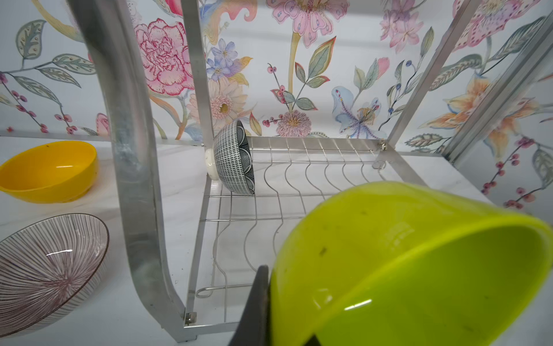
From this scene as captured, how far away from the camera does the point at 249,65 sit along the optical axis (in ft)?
1.358

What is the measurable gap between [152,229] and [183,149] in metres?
0.359

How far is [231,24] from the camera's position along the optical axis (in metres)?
0.369

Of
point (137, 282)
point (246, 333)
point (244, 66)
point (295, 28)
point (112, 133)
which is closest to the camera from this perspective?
point (246, 333)

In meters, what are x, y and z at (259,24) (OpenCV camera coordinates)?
(-0.028, -0.257, 0.372)

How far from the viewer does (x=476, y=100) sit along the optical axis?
1.588 ft

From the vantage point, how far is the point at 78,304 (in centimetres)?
19.3

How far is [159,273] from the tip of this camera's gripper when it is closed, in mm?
81

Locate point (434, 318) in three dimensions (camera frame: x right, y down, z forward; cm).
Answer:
(8.5, 7.4, 10.2)

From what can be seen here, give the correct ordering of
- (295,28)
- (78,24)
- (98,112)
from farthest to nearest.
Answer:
1. (98,112)
2. (295,28)
3. (78,24)

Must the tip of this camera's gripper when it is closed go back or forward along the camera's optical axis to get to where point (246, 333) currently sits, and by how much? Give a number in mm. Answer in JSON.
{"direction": "back", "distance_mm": 36}

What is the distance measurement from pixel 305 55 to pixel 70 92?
0.508 m

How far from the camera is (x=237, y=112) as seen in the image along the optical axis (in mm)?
471

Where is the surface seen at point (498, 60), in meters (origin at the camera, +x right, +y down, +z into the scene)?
(0.497, -0.222, 0.429)

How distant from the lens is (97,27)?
8.4cm

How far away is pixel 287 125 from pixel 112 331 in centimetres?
44.9

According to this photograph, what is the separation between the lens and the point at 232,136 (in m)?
0.263

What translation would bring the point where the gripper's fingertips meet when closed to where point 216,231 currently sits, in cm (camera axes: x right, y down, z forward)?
(-9.0, 4.1, 21.2)

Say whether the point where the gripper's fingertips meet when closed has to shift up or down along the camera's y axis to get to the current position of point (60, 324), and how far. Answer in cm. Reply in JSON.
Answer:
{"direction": "down", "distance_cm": 10.7}

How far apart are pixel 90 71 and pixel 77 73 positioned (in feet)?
0.088

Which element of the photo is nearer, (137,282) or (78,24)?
(78,24)

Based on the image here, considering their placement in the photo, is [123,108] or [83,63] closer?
[123,108]

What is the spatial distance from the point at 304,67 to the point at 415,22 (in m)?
0.227

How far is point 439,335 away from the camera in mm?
99

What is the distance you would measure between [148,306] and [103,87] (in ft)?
0.452

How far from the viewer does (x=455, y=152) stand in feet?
1.802

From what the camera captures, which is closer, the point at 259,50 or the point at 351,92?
the point at 259,50
